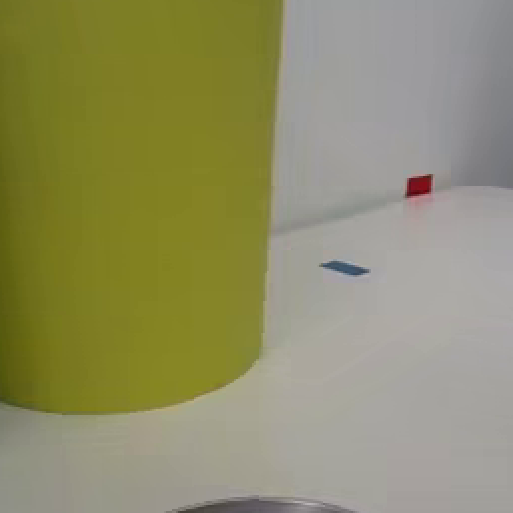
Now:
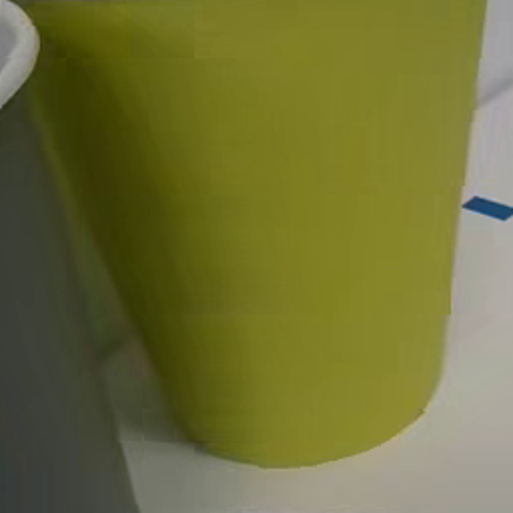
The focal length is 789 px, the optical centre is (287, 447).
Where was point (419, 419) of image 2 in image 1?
[225, 392]
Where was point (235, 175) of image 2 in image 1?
[15, 38]
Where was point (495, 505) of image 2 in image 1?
[277, 452]
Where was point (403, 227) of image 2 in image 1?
[193, 145]
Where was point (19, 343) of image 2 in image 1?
out of view
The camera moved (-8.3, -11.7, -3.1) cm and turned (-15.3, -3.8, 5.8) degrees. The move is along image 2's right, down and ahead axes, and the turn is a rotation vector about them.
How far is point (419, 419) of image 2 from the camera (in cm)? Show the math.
In image 1: (225, 392)
Lens distortion: small
With the camera's turn undone = (225, 392) rotated by (15.3, 3.8, -5.8) degrees = (259, 176)
Shift in y = 176 - 419 = -243 px
Pixels from centre = 176 - 447 = -271 px
Depth = (focal length · move down - pixels from centre · move ahead) / shift = (789 · (-11.7) - (-271) · (-3.1)) / (-243) = (-9231.3 - 840.1) / (-243) = -10071.4 / (-243) = 41.4 cm
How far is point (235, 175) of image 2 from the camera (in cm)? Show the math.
In image 1: (15, 38)
Lens distortion: small
With the camera's turn undone = (15, 38) rotated by (15.3, 3.8, -5.8) degrees = (-33, -229)
Shift in y = -229 - 175 = -404 px
Pixels from centre = -229 - 447 = -676 px
Depth = (focal length · move down - pixels from centre · move ahead) / shift = (789 · (-11.7) - (-676) · (-3.1)) / (-404) = (-9231.3 - 2095.6) / (-404) = -11326.9 / (-404) = 28.0 cm
